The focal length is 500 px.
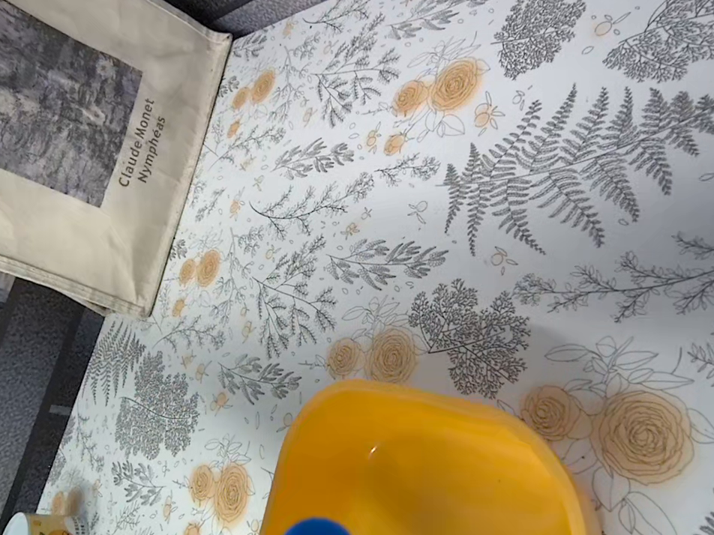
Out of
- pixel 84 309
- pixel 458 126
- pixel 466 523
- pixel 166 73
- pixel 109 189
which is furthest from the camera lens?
pixel 84 309

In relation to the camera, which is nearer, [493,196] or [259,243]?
[493,196]

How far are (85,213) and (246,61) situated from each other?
0.830 ft

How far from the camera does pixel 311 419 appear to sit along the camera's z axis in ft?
0.925

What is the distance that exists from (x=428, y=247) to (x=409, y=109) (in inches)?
4.62

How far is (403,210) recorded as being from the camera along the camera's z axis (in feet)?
1.234

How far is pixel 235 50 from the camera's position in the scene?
63.4 cm

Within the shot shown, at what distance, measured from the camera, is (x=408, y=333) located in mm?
338

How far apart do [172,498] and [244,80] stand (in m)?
0.436

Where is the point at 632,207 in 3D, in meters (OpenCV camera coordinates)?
(0.142, -0.028, 0.281)

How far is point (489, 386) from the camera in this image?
0.957 feet

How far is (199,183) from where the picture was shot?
0.587 meters

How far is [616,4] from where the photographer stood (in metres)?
0.329

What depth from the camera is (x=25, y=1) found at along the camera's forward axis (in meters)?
0.517

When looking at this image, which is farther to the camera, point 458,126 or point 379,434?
point 458,126

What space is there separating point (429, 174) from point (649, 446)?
209 mm

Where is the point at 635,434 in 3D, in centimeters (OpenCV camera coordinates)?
(12.7, 7.3, 24.3)

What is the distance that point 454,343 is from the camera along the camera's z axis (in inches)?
12.35

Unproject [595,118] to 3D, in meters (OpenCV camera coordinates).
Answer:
(0.135, -0.079, 0.311)

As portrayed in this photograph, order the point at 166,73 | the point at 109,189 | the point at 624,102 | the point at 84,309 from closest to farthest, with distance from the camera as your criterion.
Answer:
the point at 624,102
the point at 109,189
the point at 166,73
the point at 84,309

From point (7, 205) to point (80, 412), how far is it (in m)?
0.246

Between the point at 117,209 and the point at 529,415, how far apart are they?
47.8 cm
